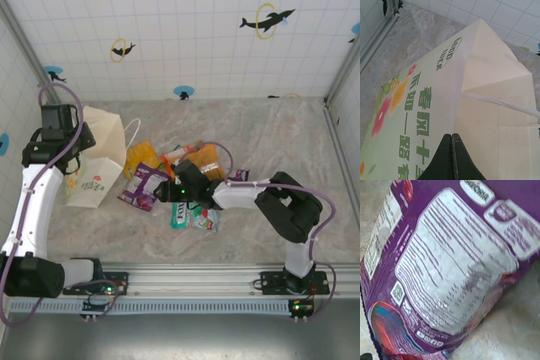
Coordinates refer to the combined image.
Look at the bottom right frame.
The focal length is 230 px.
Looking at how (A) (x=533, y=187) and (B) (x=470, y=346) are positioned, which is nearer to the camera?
(A) (x=533, y=187)

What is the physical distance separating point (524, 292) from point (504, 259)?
4.0 cm

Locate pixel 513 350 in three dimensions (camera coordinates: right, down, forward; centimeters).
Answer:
(3.6, 4.5, 12.7)

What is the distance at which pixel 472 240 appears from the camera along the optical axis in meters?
0.103

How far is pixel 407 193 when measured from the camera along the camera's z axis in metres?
0.142

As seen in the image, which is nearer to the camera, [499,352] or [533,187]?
[533,187]

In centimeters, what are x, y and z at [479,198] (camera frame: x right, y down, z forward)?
(1.4, -3.3, 10.8)

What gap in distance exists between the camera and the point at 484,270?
102 millimetres

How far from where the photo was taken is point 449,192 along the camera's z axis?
118mm

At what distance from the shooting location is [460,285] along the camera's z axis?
108mm

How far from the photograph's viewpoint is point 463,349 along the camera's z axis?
149 mm

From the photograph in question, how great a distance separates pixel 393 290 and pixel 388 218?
0.159ft

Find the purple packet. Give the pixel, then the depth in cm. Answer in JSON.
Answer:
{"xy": [458, 257], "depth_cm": 10.7}

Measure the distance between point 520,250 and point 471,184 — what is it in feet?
0.144

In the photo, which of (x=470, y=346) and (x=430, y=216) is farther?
(x=470, y=346)

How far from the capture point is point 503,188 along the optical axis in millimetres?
106

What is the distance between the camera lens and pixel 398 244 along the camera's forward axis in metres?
0.140

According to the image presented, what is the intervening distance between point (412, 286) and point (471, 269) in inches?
1.67
